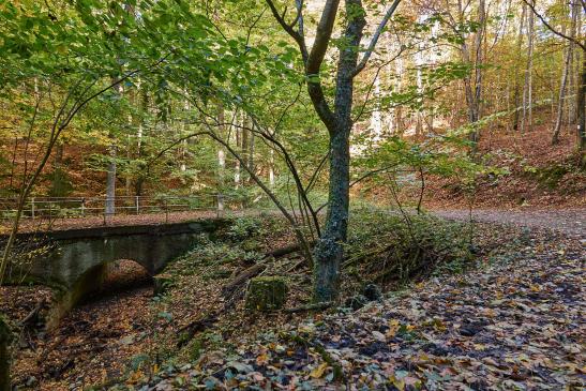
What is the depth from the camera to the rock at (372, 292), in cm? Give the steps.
Edge pixels: (361, 291), (381, 291)
Real size parallel to the image plane: about 31.4 cm
Size in pixels = 381 - 361 = 20 px
Focal length: about 330 px
Depth = focal length * real size / size in pixels = 330 * 31.4 / 20 = 518.1 cm
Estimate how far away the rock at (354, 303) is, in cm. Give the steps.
Edge pixels: (346, 306), (366, 298)
Real size parallel to the image plane: about 31.9 cm
Size in pixels = sqrt((366 - 346)^2 + (306 - 298)^2) = 22 px
Depth = focal length * real size / size in pixels = 330 * 31.9 / 22 = 478.5 cm
